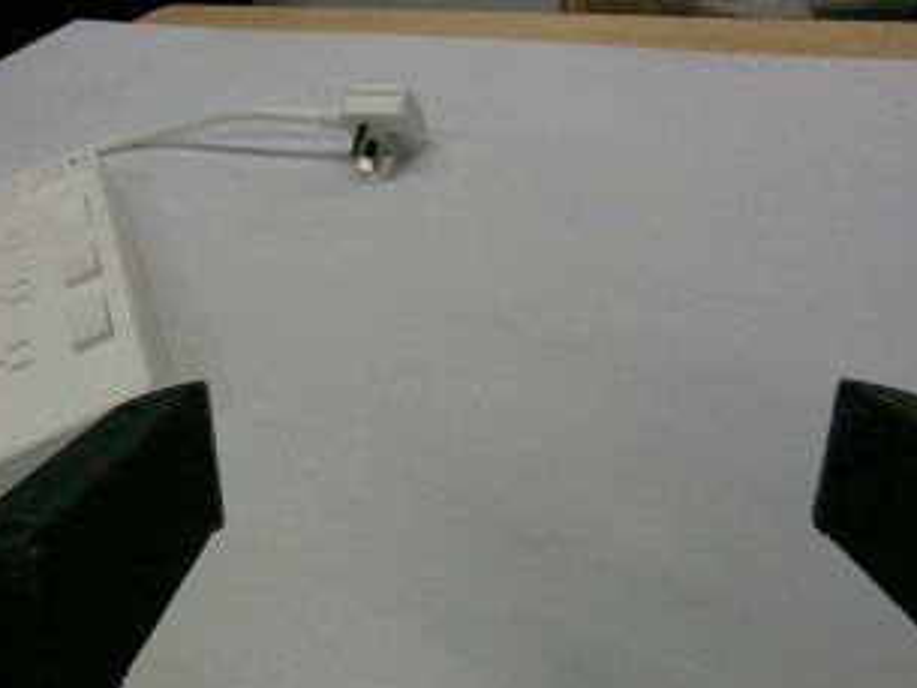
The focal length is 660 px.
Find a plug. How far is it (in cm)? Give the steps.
Pixel: (380, 112)
Endpoints: (380, 85), (380, 169)
Span in pixels = 169 - 85 = 84 px
True span ≈ 4.0 cm
Depth = focal length * true span / span in pixels = 660 * 4.0 / 84 = 31.4 cm
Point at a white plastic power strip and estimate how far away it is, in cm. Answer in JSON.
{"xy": [34, 337], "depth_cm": 23.8}
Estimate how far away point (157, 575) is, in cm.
7.7
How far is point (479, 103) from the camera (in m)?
0.36
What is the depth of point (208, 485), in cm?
8.9
